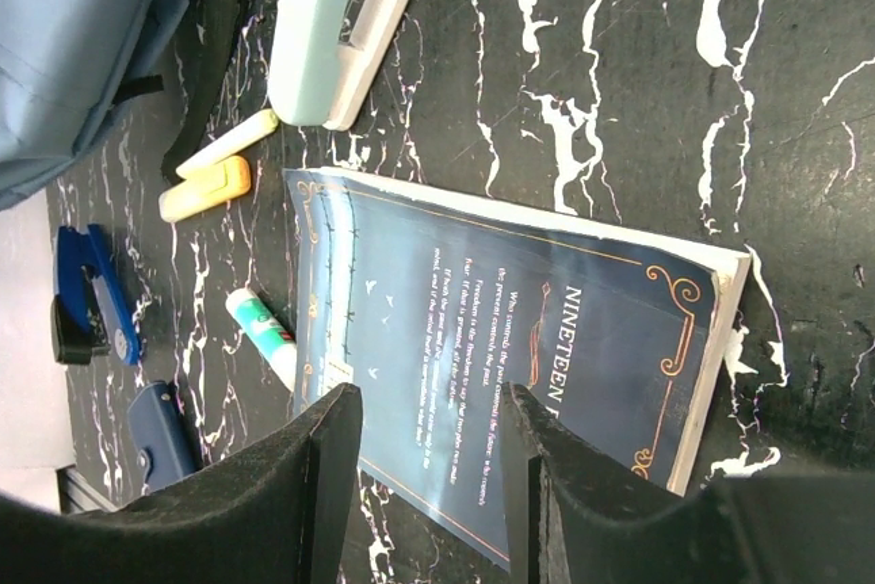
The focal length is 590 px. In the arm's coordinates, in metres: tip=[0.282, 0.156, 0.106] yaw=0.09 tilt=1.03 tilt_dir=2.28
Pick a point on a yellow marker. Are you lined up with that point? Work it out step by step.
Yellow marker: pixel (214, 184)
Spot straight below the gripper: (577, 360)
Error right in the picture ≈ -0.267 m
Error up in the picture ≈ 0.084 m
Picture right, in the arm's axes = (cos(yaw), sin(yaw)) = (cos(0.09), sin(0.09)) = (0.996, 0.090)
Picture up, in the arm's axes = (-sin(yaw), cos(yaw)) = (-0.090, 0.996)
Move = error right × picture right + error up × picture up = -0.267 × (0.996, 0.090) + 0.084 × (-0.090, 0.996) = (-0.273, 0.060) m
New position = tip + move = (0.282, 0.156) + (-0.273, 0.060) = (0.009, 0.216) m
Distance to move = √((-0.273)² + 0.060²) = 0.280 m
Lined up (within 0.02 m)? 0.280 ≥ 0.02, so no
